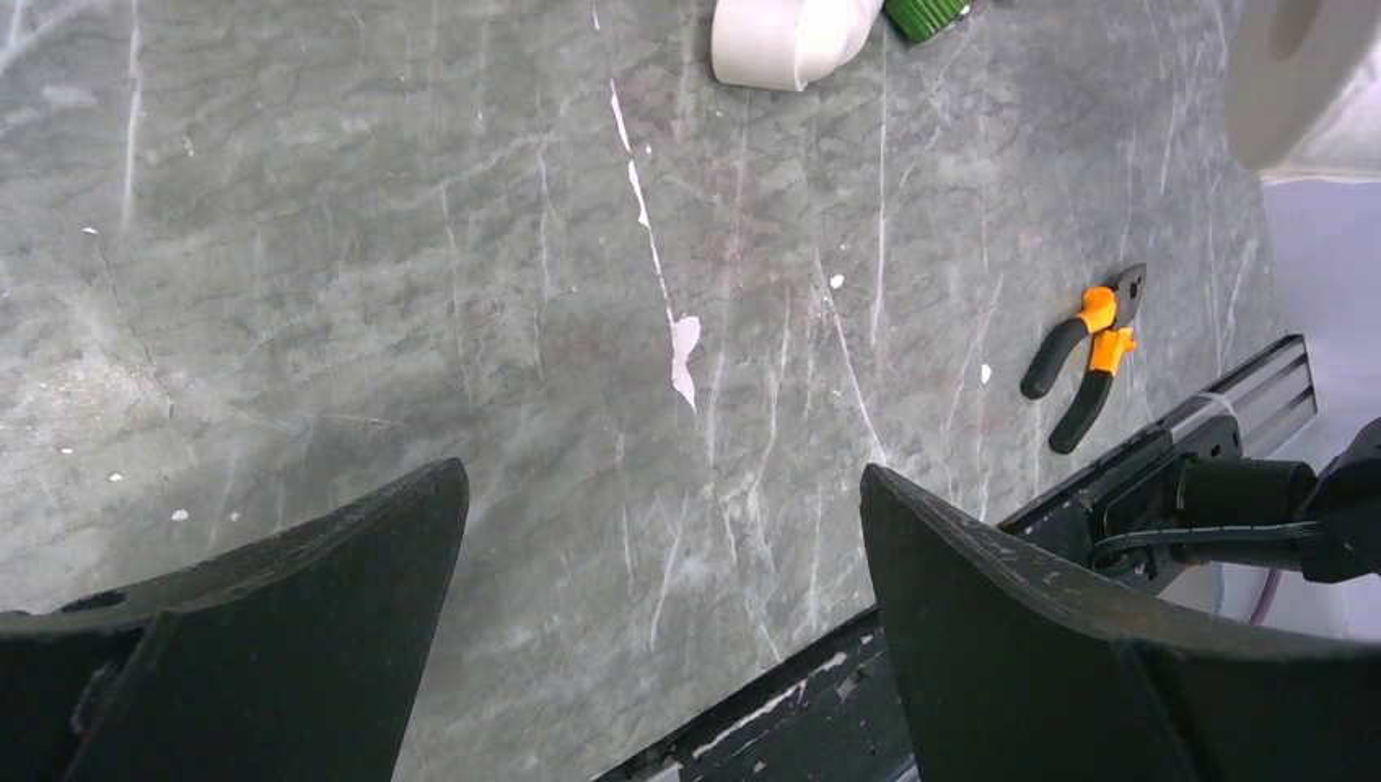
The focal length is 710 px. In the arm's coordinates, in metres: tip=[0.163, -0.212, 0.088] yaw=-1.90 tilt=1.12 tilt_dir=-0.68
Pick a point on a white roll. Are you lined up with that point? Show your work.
White roll: pixel (1306, 48)
Going straight down, the gripper lands at: (518, 476)
Gap right in the image ≈ 0.233 m
Gap up in the image ≈ 0.158 m
Image right, in the arm's axes = (cos(yaw), sin(yaw)) = (cos(-1.90), sin(-1.90)) = (-0.323, -0.946)
Image up, in the arm's axes = (-sin(yaw), cos(yaw)) = (0.946, -0.323)
Move = gap right * image right + gap up * image up = 0.233 * (-0.323, -0.946) + 0.158 * (0.946, -0.323) = (0.074, -0.271) m
Goal = tip + move = (0.163, -0.212) + (0.074, -0.271) = (0.237, -0.483) m
Length of the move = sqrt(0.074^2 + (-0.271)^2) = 0.281 m
Lined up (within 0.02 m)? 0.281 >= 0.02, so no
